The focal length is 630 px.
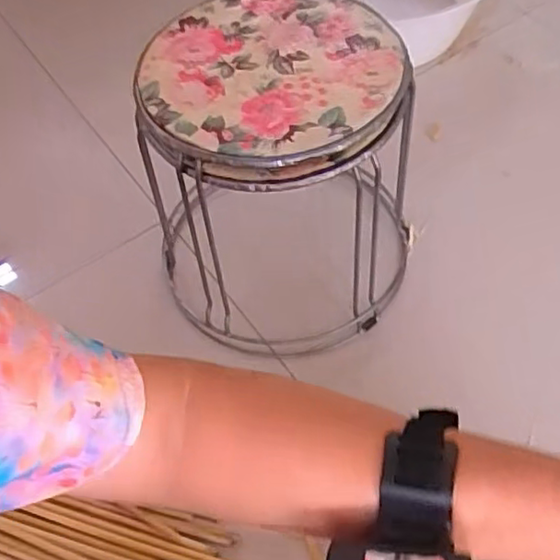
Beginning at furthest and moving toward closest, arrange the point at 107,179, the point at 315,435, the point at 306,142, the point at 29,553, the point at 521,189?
the point at 107,179
the point at 521,189
the point at 29,553
the point at 306,142
the point at 315,435

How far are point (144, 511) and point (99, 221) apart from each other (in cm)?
118.2

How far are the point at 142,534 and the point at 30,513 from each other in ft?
0.419

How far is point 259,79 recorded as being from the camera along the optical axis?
2.091 ft

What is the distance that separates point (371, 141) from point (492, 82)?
0.697 m

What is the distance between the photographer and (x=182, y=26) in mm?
696

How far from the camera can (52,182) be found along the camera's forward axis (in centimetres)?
172.4

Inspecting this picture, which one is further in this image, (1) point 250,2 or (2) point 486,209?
(2) point 486,209

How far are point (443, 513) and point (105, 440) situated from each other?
168 mm

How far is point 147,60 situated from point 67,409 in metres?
0.477

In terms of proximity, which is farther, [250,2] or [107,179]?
[107,179]

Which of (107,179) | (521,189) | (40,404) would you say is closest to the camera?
(40,404)

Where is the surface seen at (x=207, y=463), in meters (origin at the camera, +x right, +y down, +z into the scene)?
(-0.039, 0.100, 0.343)

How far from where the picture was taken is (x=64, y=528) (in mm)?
707

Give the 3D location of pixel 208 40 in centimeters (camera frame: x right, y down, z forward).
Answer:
(-7.7, -25.8, 67.8)

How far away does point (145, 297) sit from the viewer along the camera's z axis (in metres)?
0.908

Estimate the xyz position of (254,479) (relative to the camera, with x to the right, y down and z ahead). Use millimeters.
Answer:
(-14, 107, 340)

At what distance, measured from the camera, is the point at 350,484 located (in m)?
0.327

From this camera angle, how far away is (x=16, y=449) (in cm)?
26.5

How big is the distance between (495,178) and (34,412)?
33.45 inches

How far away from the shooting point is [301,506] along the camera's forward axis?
33.5 centimetres

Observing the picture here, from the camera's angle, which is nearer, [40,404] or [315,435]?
[40,404]

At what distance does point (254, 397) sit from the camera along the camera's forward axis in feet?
1.152
